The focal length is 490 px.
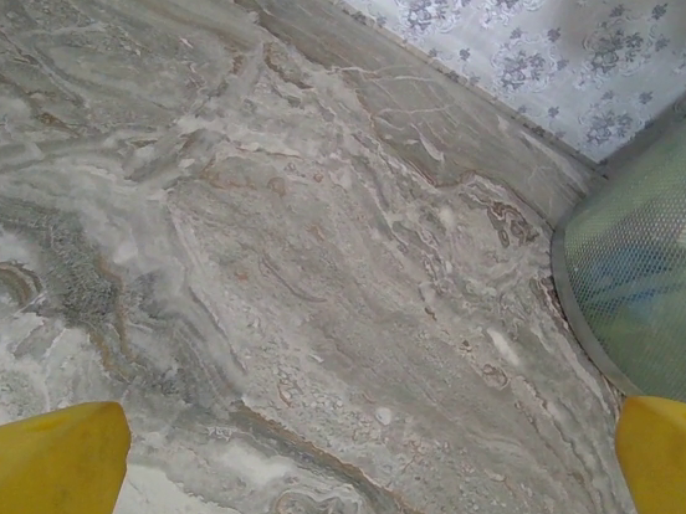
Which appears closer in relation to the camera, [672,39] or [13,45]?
[13,45]

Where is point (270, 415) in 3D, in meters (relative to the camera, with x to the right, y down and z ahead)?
(-0.039, 0.086, 0.269)

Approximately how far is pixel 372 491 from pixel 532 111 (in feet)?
1.395

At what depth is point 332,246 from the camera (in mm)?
335

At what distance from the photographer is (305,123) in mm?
378

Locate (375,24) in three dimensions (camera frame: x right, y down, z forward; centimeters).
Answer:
(3.3, -23.5, 48.2)

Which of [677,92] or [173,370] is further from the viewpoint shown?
[677,92]

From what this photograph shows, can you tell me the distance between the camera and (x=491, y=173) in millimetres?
442

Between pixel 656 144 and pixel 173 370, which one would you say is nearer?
pixel 173 370

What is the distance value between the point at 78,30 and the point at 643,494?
1.299 feet

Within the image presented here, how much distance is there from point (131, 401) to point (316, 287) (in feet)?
0.406

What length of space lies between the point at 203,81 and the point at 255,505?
0.283 metres

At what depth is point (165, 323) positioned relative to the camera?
269mm

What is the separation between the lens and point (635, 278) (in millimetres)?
335

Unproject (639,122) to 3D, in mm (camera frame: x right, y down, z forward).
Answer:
(311, -141, 491)

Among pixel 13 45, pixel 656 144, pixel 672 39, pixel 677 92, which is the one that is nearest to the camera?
pixel 13 45

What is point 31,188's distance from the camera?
0.274 m

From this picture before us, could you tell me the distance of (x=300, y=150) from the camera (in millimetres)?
363

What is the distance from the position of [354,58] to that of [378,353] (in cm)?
27.5

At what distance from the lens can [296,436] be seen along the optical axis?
26.9cm

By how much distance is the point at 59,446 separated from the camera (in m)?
0.078

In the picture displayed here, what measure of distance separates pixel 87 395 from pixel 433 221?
260mm

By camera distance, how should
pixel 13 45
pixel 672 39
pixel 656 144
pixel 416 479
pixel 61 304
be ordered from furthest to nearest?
pixel 672 39 > pixel 656 144 > pixel 13 45 > pixel 416 479 > pixel 61 304
